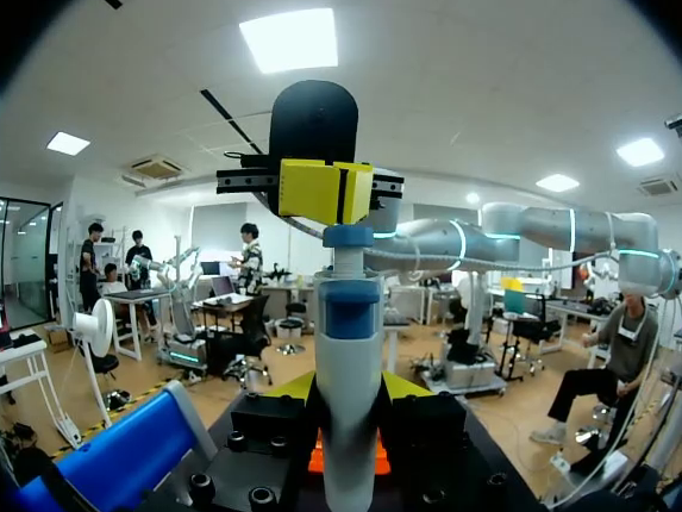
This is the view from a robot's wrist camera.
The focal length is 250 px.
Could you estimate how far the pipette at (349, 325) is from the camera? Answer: 0.3ft from the camera.
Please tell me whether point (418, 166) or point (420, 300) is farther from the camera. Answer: I'd go with point (420, 300).
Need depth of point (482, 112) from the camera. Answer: 6.0ft or so.
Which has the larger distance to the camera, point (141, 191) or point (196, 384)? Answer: Farther: point (141, 191)
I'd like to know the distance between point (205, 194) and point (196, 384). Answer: That's roughly 12.9ft.
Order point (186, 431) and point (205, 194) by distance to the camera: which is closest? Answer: Going with point (186, 431).
